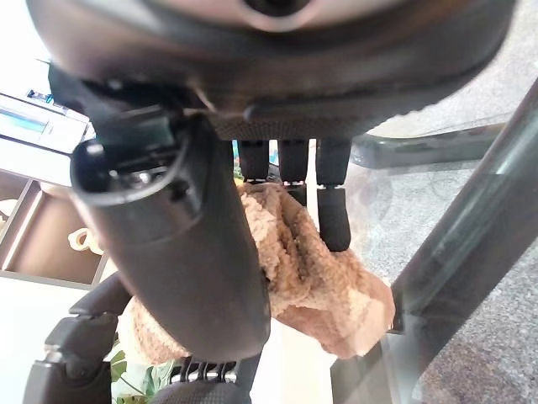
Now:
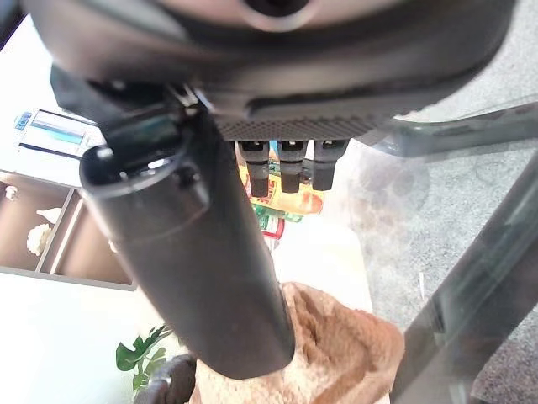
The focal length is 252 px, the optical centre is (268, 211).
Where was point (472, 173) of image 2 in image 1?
[429, 188]
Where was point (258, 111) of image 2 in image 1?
on the gripper
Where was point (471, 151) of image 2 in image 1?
[429, 168]
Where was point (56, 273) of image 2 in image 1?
[9, 269]
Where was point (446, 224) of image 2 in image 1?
[404, 234]
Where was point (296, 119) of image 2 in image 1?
on the gripper
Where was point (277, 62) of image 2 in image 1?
on the gripper
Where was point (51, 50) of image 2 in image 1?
on the gripper
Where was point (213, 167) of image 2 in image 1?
on the gripper
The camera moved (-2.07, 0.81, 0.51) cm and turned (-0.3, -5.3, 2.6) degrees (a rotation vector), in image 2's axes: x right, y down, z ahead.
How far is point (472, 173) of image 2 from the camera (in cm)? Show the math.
Match in image 1: (429, 188)
Lens distortion: small
Without the rotation = (429, 188) rotated by (0.3, 5.3, -2.6) degrees = (463, 177)
Parallax in x = 463 - 472 = -9 px, too small to triangulate
Depth: about 59.9 cm
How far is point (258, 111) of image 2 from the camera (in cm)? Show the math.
Match in image 1: it moves with the camera, so can't triangulate
Depth: about 6.1 cm
